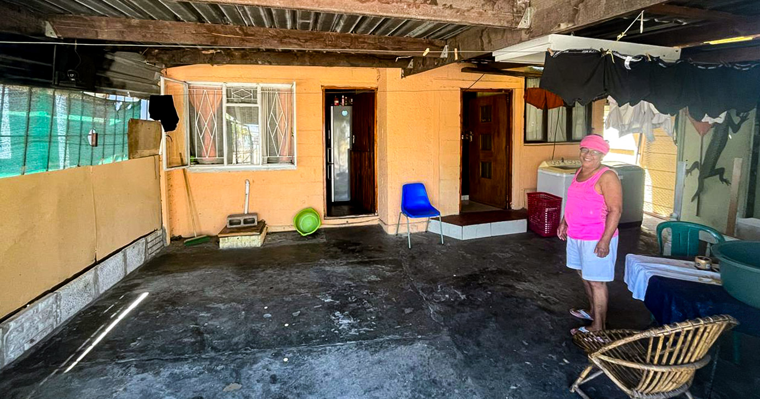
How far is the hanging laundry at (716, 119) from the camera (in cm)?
366.1
